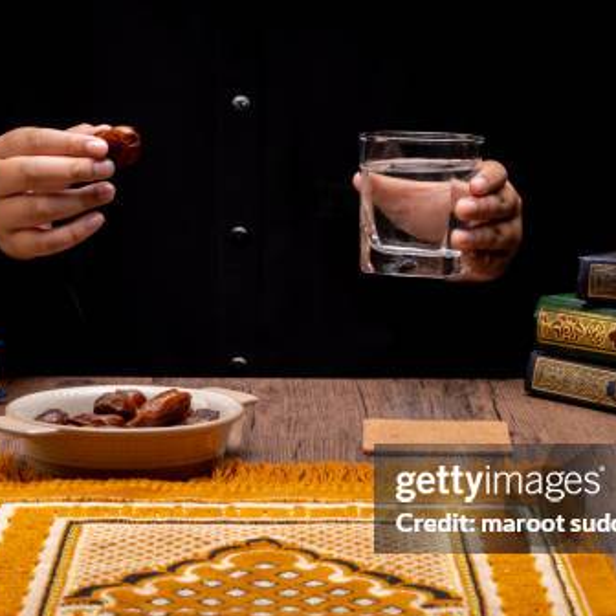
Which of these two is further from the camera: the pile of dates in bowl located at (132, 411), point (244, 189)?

point (244, 189)

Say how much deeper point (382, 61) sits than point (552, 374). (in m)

0.30

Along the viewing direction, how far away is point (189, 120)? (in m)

1.75

